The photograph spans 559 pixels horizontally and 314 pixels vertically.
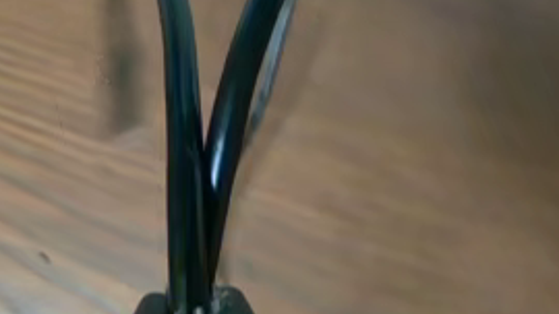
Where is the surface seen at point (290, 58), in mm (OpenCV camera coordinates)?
(4, -46, 313)

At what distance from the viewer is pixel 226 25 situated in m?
0.315

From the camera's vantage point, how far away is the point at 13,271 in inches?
11.60

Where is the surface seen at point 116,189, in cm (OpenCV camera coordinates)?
(-7.5, 1.5, 30.2)

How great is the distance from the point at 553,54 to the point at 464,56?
0.125 feet

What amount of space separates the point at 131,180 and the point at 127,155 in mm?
12

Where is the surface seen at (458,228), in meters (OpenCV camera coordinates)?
(0.075, 0.030, 0.303)

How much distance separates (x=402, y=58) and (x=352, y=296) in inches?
4.26

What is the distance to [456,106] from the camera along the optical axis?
31.1 cm

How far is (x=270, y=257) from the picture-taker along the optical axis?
11.76 inches

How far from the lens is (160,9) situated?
0.313 meters

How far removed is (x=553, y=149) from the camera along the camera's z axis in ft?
1.011

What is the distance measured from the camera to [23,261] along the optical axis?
29.6cm

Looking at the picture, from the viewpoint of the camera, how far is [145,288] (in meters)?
0.295

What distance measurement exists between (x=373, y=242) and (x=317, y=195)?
0.102 feet

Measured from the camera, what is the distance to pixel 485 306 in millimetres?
298
